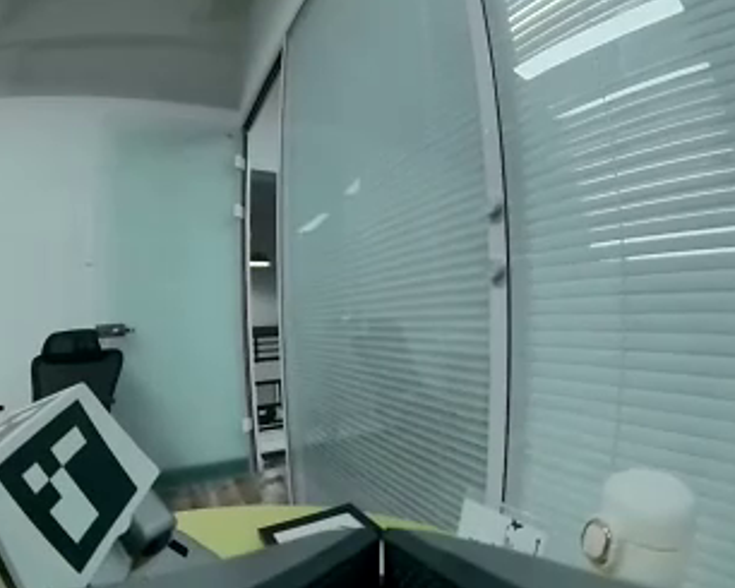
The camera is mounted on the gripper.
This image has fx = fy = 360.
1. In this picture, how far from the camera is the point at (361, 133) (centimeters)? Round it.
88cm
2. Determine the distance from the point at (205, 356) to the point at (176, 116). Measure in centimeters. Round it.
143cm
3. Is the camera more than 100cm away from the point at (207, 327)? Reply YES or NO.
YES
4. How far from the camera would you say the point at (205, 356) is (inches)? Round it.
77in
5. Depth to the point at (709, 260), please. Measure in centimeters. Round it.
29cm
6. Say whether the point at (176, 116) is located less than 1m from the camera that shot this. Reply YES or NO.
NO
